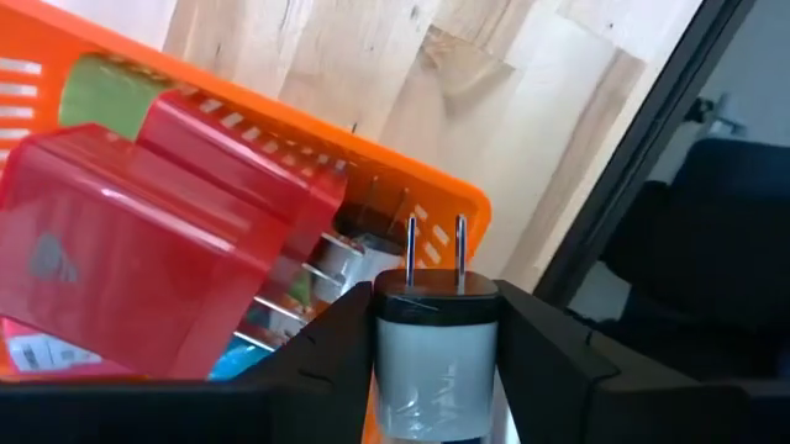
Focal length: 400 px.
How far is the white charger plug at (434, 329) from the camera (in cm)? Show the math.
Real span ≈ 2.7 cm
Endpoints: (374, 329), (496, 329)
Span in pixels = 496 − 374 = 122 px
Distance from the camera = focal length × real span ÷ span in pixels = 400 × 2.7 ÷ 122 = 8.9 cm
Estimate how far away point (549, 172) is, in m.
0.169
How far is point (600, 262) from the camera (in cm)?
18.5
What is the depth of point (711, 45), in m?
0.159
